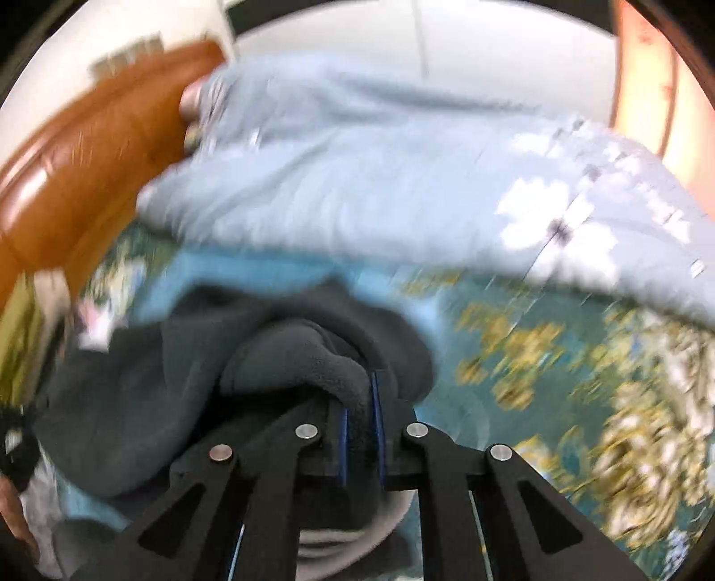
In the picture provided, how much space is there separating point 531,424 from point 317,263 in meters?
0.346

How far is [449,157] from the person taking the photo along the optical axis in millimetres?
429

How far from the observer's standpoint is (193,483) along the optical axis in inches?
1.96

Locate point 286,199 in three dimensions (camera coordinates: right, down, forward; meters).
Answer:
(-0.120, -0.184, 0.437)

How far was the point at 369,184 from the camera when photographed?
422 millimetres

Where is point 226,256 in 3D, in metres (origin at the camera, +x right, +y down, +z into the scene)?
(-0.237, -0.091, 0.457)

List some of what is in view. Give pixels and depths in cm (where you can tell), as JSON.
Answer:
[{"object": "bedspread", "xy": [513, 357], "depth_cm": 26.0}, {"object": "pale blue quilt", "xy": [380, 178], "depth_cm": 42.5}, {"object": "orange wooden headboard", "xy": [90, 156]}]

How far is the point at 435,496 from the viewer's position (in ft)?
0.167

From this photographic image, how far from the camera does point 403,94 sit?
0.610 m

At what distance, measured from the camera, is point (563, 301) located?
0.279 m

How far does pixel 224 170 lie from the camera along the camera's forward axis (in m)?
0.454

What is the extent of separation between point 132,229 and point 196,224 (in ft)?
1.632

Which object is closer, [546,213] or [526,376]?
[526,376]

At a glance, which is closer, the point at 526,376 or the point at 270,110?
the point at 526,376

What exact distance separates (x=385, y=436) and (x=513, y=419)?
22.1 cm

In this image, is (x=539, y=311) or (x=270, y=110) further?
(x=270, y=110)

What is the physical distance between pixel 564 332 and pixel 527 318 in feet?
0.171

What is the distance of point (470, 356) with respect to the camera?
27.4cm
